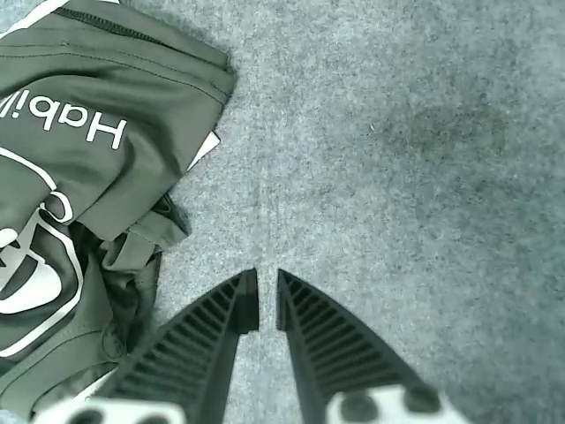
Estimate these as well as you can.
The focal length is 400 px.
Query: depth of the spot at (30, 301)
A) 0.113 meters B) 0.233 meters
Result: B) 0.233 meters
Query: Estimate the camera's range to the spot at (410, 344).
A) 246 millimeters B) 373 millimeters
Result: A) 246 millimeters
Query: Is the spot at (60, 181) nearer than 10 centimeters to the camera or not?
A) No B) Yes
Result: A) No
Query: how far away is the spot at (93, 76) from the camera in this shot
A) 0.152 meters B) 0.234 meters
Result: B) 0.234 meters
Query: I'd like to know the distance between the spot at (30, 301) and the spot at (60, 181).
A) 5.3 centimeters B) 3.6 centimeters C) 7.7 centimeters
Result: C) 7.7 centimeters
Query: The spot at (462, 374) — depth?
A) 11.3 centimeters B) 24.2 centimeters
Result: B) 24.2 centimeters
